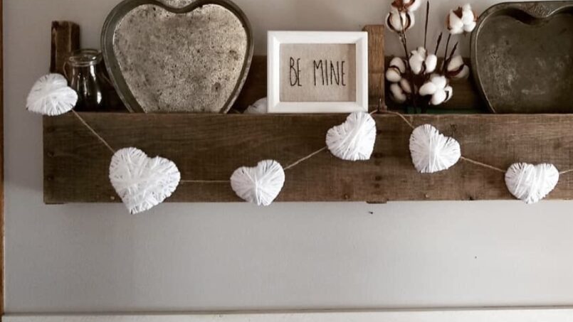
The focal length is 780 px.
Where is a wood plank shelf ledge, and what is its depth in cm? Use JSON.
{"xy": [388, 156], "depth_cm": 120.8}
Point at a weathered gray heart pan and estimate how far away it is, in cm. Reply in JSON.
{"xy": [177, 52], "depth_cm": 122.3}
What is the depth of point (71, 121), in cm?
118.7
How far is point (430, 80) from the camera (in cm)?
121.6
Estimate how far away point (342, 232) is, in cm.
131.3
